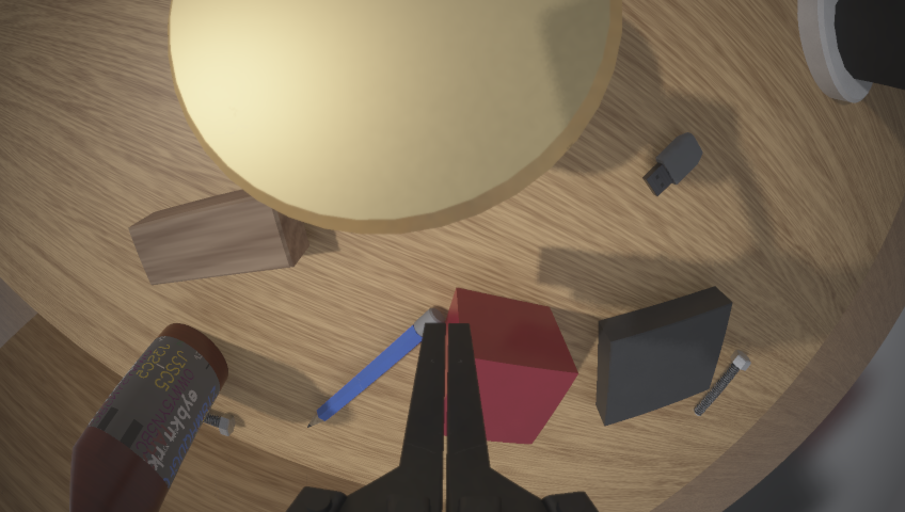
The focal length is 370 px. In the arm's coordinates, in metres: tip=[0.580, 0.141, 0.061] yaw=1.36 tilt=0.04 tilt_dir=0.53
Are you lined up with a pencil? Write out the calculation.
Pencil: at (377, 367)
Spot straight below the gripper: (443, 243)
Gap right in the picture ≈ -0.037 m
Gap up in the picture ≈ -0.071 m
Picture right, in the arm's axes = (cos(yaw), sin(yaw)) = (cos(1.36), sin(1.36)) = (0.209, 0.978)
Picture up, in the arm's axes = (-sin(yaw), cos(yaw)) = (-0.978, 0.209)
Move = gap right × picture right + gap up × picture up = -0.037 × (0.209, 0.978) + (-0.071) × (-0.978, 0.209) = (0.062, -0.051) m
New position = tip + move = (0.580, 0.141) + (0.062, -0.051) = (0.642, 0.090) m
Length of the move = √(0.062² + (-0.051)²) = 0.080 m
Lined up (within 0.02 m)? 0.080 ≥ 0.02, so no
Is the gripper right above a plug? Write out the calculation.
Plug: at (673, 163)
Spot straight below the gripper: (443, 243)
Gap right in the picture ≈ 0.109 m
Gap up in the picture ≈ 0.048 m
Picture right, in the arm's axes = (cos(yaw), sin(yaw)) = (cos(1.36), sin(1.36)) = (0.209, 0.978)
Picture up, in the arm's axes = (-sin(yaw), cos(yaw)) = (-0.978, 0.209)
Move = gap right × picture right + gap up × picture up = 0.109 × (0.209, 0.978) + 0.048 × (-0.978, 0.209) = (-0.024, 0.117) m
New position = tip + move = (0.580, 0.141) + (-0.024, 0.117) = (0.556, 0.258) m
Length of the move = √((-0.024)² + 0.117²) = 0.119 m
Lined up (within 0.02 m)? 0.119 ≥ 0.02, so no
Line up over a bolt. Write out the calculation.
Bolt: at (221, 422)
Spot straight below the gripper: (443, 243)
Gap right in the picture ≈ -0.169 m
Gap up in the picture ≈ -0.143 m
Picture right, in the arm's axes = (cos(yaw), sin(yaw)) = (cos(1.36), sin(1.36)) = (0.209, 0.978)
Picture up, in the arm's axes = (-sin(yaw), cos(yaw)) = (-0.978, 0.209)
Move = gap right × picture right + gap up × picture up = -0.169 × (0.209, 0.978) + (-0.143) × (-0.978, 0.209) = (0.105, -0.195) m
New position = tip + move = (0.580, 0.141) + (0.105, -0.195) = (0.685, -0.054) m
Length of the move = √(0.105² + (-0.195)²) = 0.221 m
Lined up already (within 0.02 m)? 0.221 ≥ 0.02, so no
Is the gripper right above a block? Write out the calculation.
Block: at (217, 239)
Spot straight below the gripper: (443, 243)
Gap right in the picture ≈ -0.104 m
Gap up in the picture ≈ 0.014 m
Picture right, in the arm's axes = (cos(yaw), sin(yaw)) = (cos(1.36), sin(1.36)) = (0.209, 0.978)
Picture up, in the arm's axes = (-sin(yaw), cos(yaw)) = (-0.978, 0.209)
Move = gap right × picture right + gap up × picture up = -0.104 × (0.209, 0.978) + 0.014 × (-0.978, 0.209) = (-0.035, -0.099) m
New position = tip + move = (0.580, 0.141) + (-0.035, -0.099) = (0.545, 0.042) m
Length of the move = √((-0.035)² + (-0.099)²) = 0.105 m
Lined up (within 0.02 m)? 0.105 ≥ 0.02, so no
